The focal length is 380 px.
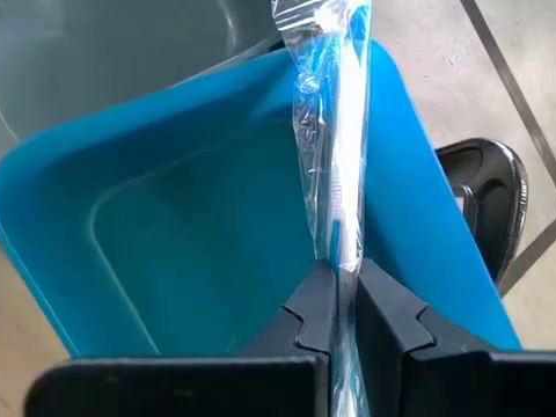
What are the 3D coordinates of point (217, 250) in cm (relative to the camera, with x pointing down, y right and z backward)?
(1.8, -2.6, -16.7)

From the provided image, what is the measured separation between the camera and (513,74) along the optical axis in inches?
57.64

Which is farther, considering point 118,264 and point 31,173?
point 118,264

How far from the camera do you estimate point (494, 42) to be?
1443 millimetres

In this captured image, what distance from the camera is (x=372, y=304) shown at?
0.075m

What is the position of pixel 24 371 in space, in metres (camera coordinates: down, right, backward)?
(0.059, -0.091, -0.144)

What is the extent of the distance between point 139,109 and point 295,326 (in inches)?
3.14

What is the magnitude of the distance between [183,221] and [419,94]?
1.321 metres

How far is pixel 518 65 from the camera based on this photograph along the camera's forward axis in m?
1.480

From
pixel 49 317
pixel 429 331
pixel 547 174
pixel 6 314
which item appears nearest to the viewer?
pixel 429 331

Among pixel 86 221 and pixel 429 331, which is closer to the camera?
pixel 429 331

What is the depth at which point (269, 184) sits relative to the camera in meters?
0.176

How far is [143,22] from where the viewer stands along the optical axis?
0.545 ft

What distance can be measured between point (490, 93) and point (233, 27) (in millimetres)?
1552

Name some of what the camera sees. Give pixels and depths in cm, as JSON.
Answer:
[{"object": "blue bin", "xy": [166, 233], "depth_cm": 16.2}]

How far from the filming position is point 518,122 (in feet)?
4.742

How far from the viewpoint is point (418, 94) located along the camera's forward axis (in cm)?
129.2

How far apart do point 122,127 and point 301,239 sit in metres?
0.095
